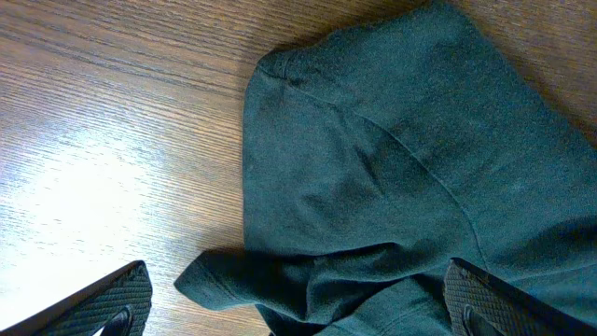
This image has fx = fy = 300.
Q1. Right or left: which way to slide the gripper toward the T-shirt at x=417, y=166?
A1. right

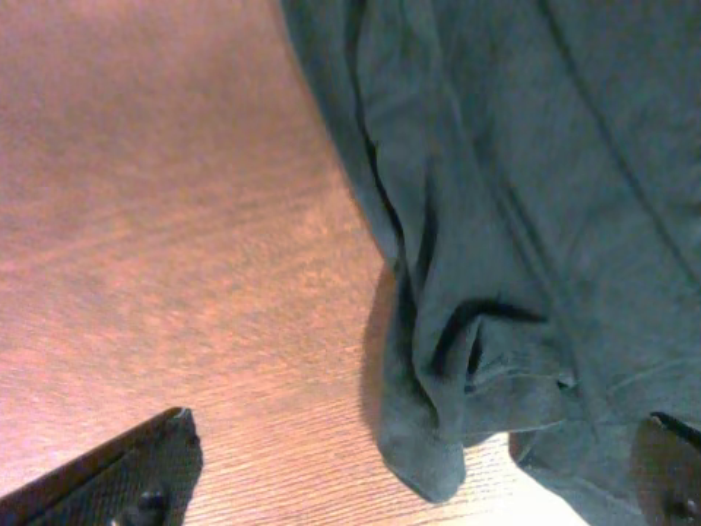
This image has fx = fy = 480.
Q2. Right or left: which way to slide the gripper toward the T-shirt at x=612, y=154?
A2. right

